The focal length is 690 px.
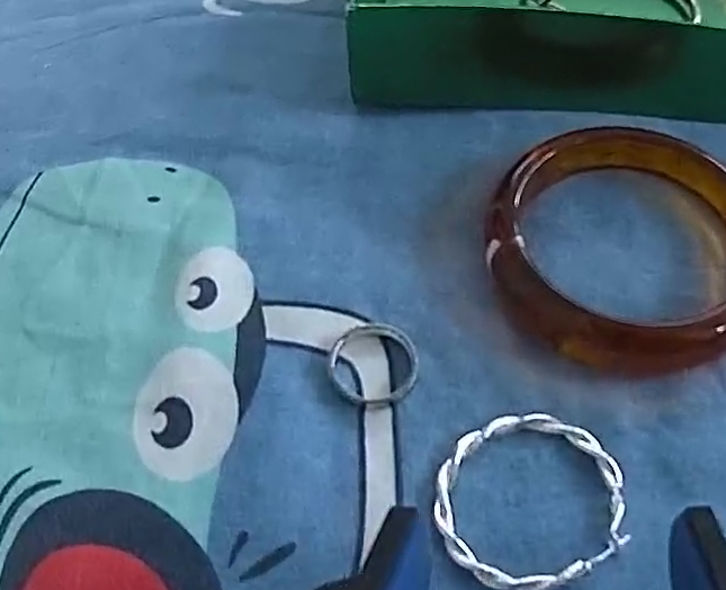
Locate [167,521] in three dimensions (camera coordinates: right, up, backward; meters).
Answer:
(-0.045, -0.048, -0.143)

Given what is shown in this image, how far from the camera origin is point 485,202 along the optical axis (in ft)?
0.610

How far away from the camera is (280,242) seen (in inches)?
7.26

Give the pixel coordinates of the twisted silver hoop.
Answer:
(528, 515)

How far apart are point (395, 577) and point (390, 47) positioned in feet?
0.493

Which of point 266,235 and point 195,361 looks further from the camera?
point 266,235

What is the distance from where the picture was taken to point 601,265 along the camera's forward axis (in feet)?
0.552

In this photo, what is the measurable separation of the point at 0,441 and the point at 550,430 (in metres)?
0.138

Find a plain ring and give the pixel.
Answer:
(373, 366)

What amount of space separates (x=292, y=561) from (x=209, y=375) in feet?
0.162

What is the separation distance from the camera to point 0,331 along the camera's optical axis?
0.181 meters

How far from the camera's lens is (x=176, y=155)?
0.693ft

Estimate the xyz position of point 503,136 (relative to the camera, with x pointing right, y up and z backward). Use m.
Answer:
(0.041, 0.048, -0.200)

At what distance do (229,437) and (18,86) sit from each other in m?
0.196

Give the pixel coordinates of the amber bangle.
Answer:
(633, 250)

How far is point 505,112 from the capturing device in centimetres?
20.6

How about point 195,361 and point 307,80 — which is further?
point 307,80

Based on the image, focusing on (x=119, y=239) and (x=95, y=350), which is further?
(x=119, y=239)

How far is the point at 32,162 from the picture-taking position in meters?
0.222

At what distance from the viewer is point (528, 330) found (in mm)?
161
